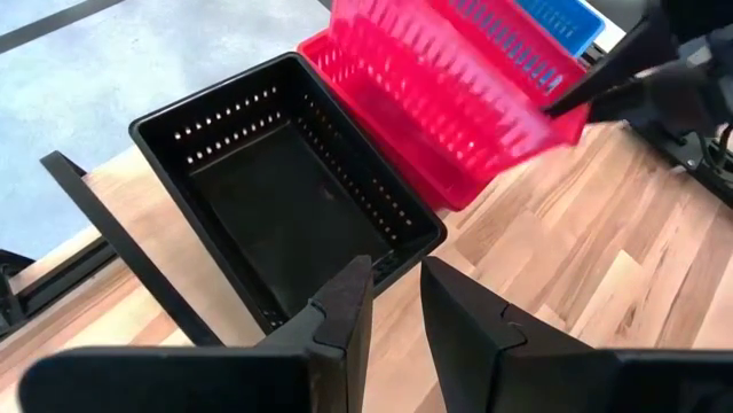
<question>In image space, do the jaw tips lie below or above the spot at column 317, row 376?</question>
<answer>above</answer>
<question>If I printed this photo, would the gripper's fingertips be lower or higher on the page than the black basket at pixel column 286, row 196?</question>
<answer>lower</answer>
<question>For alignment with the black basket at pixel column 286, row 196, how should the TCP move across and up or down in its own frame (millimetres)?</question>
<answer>left 68, down 25</answer>
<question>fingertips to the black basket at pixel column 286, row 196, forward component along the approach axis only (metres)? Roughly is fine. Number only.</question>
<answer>0.15</answer>
